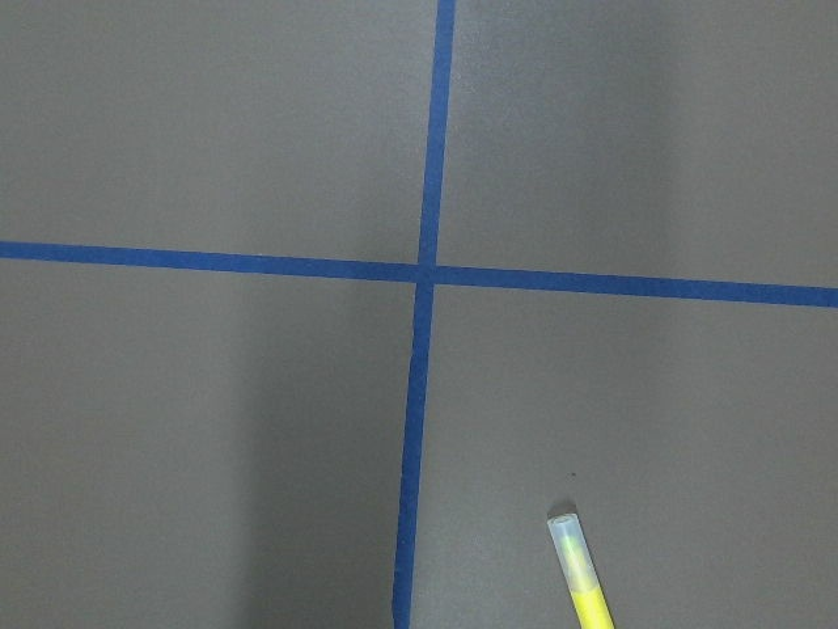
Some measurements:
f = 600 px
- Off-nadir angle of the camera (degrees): 6
